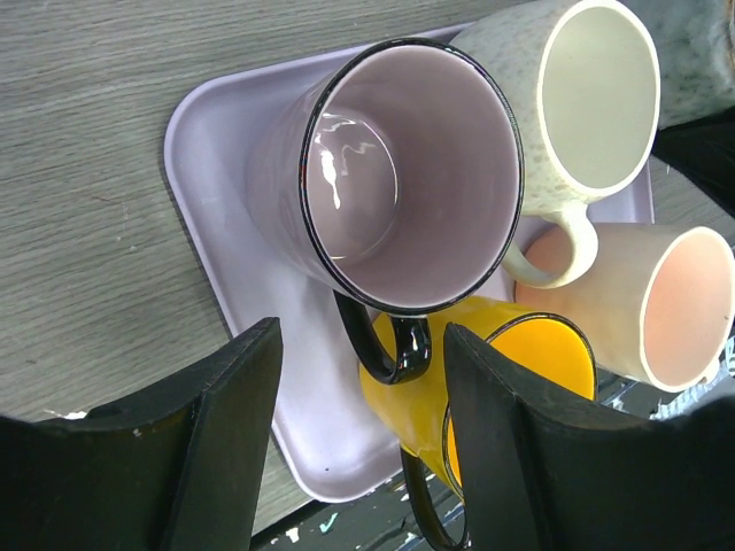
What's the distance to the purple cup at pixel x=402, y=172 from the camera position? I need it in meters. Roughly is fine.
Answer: About 0.23 m from the camera.
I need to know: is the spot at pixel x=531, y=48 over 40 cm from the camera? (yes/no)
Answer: no
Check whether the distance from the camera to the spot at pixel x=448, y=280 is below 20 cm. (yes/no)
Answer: yes
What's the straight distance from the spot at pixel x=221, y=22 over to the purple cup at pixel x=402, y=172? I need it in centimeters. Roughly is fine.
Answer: The distance is about 10 cm.
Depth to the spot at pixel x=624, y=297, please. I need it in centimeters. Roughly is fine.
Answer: It's roughly 22 cm from the lens.
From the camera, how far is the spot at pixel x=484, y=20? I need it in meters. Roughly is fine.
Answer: Looks like 0.20 m.
